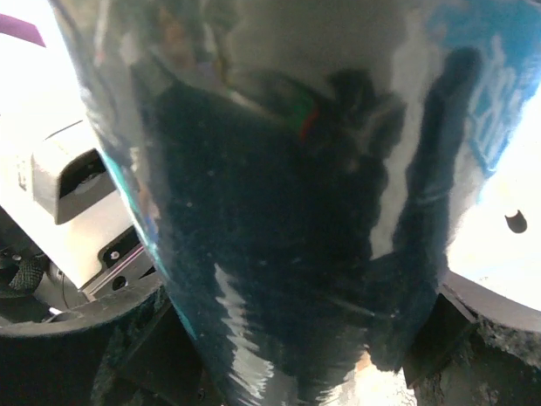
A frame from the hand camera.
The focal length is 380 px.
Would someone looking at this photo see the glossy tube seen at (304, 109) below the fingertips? nope
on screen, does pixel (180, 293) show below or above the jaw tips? below
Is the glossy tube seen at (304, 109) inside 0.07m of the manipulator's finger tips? nope
